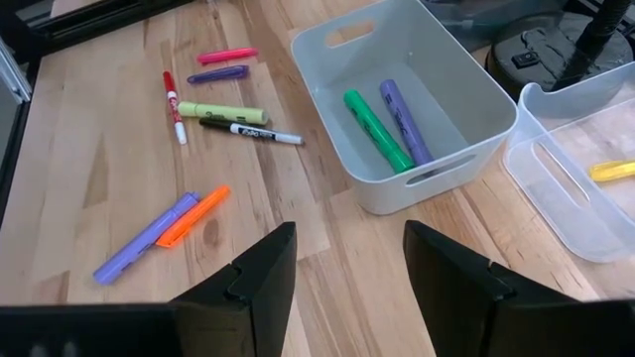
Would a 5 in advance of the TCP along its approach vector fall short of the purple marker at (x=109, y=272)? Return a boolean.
true
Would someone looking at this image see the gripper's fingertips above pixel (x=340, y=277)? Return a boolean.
True.
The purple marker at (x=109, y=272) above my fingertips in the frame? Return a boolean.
False.
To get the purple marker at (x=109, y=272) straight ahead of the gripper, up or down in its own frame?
Go down.
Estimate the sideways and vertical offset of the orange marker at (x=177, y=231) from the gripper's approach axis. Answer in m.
Move 0.158 m left and 0.107 m down.
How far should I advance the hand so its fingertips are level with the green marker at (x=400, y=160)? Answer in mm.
197 mm forward.
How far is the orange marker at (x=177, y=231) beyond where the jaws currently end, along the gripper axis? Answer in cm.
Around 18.7 cm forward.
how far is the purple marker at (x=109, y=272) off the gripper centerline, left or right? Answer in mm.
That's 216 mm left.
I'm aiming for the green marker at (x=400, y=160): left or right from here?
For the green marker at (x=400, y=160), it's right.
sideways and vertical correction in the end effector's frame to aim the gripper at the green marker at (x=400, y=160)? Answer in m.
The gripper should go 0.062 m right and 0.035 m down.
